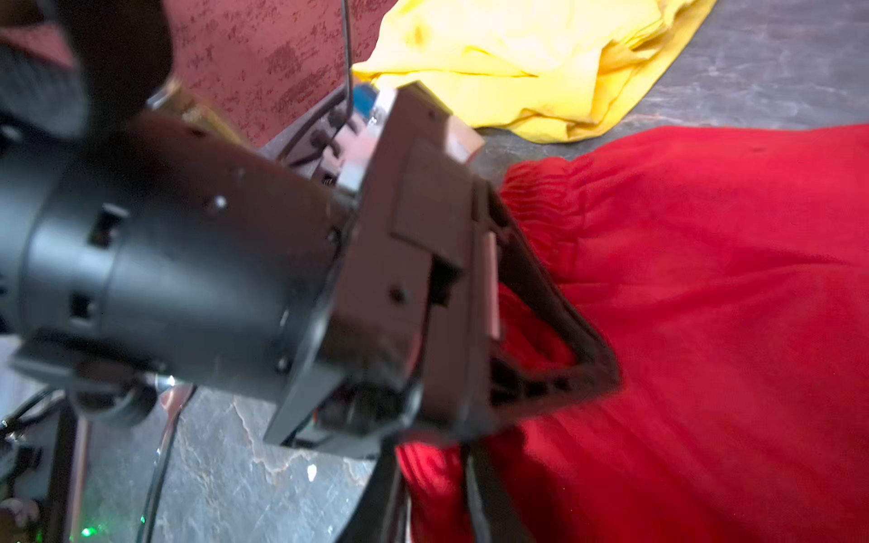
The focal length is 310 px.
Q1. Camera view: the red shorts near <705, 282> left or right of the gripper?
A1. right

Q2. Gripper vs the red shorts near <705, 282> in the camera picture: move up or move down to point straight at it?
A2. up

